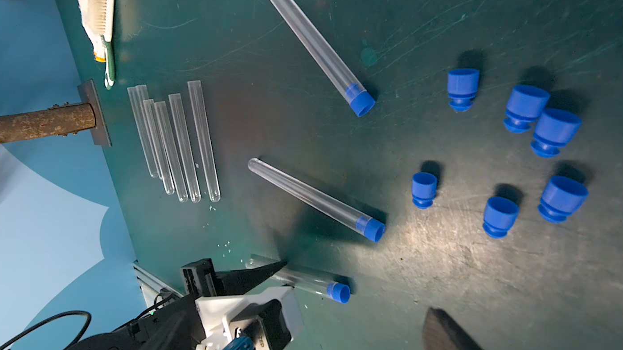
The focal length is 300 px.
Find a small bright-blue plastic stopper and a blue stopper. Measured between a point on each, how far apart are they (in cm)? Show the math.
Small bright-blue plastic stopper: at (502, 209), depth ≈ 16.7 cm
Blue stopper: at (564, 195), depth ≈ 14.5 cm
Offset in the image plane ≈ 1.8 cm
Depth offset = 16.7 - 14.5 = 2.2 cm
Total distance = √(offset in the image plane² + depth offset²) = √(1.8² + 2.2²) = 2.8 cm
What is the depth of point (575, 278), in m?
0.162
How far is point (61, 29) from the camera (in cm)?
73.1
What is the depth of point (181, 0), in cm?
35.1
